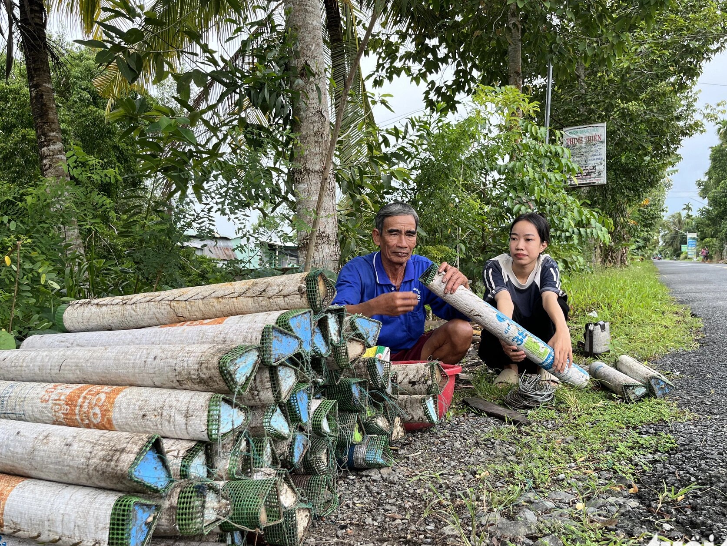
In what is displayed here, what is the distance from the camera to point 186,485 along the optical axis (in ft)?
5.55

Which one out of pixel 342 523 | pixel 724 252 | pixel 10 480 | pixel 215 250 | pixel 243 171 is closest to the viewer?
pixel 10 480

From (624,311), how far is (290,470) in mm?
5604

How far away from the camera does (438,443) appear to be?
297 centimetres

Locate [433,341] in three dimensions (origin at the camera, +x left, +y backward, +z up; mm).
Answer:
(-460, -3538, -452)

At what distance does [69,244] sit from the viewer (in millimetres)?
3591

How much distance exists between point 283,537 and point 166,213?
2.83 meters

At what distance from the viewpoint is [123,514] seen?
152cm

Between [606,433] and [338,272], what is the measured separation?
2.17m

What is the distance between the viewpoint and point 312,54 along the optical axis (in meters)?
4.08

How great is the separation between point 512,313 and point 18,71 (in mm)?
16626

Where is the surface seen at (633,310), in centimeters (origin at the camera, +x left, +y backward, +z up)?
(-336, -672, -46)

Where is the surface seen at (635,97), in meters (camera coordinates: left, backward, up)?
(-5.48, -10.82, 3.53)

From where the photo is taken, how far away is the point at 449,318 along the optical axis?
3633 mm

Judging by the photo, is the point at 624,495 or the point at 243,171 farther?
the point at 243,171

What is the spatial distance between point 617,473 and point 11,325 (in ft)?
10.8

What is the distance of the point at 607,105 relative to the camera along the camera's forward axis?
10609mm

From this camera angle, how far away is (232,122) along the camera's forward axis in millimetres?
4137

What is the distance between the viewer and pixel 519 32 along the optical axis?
777cm

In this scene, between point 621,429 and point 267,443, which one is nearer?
point 267,443

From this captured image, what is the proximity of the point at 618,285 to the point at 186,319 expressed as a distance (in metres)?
7.84

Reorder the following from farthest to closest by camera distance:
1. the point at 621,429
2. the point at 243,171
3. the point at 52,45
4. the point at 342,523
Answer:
the point at 52,45 > the point at 243,171 > the point at 621,429 > the point at 342,523

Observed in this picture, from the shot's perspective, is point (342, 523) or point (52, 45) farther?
point (52, 45)
